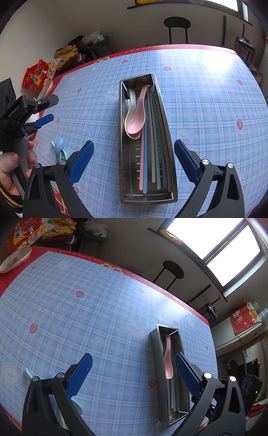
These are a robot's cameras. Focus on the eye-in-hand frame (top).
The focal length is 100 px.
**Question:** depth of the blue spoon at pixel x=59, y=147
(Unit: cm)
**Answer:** 25.3 centimetres

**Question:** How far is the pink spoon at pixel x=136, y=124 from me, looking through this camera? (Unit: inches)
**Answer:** 8.6 inches

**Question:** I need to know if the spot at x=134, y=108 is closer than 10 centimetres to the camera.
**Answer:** no

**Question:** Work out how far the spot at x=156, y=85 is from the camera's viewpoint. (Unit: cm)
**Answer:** 22.6 centimetres

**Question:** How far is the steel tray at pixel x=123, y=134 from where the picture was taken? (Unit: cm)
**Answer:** 20.2 centimetres

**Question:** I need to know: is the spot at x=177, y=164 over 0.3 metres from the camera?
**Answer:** no

